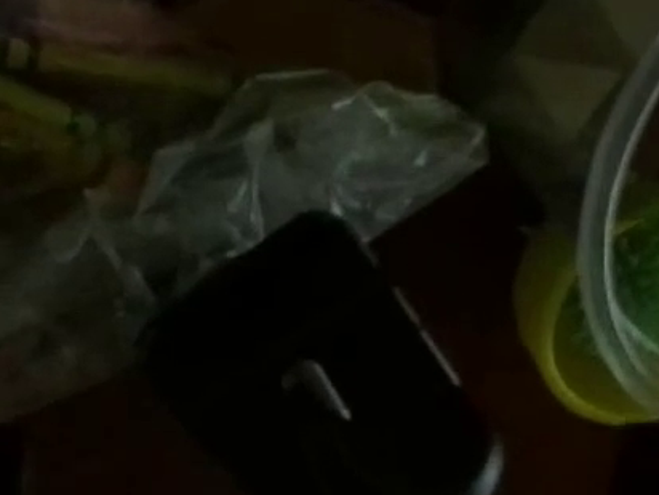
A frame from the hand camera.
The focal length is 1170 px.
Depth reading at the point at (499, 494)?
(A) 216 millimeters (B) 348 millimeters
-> B
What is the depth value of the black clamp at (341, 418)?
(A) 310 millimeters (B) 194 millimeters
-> B
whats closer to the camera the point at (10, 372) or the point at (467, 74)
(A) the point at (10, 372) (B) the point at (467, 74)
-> A
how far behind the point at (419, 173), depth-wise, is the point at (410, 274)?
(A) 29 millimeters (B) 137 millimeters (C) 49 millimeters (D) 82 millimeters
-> D
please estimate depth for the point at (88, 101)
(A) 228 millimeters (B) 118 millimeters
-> A
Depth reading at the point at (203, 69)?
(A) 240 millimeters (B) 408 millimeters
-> A
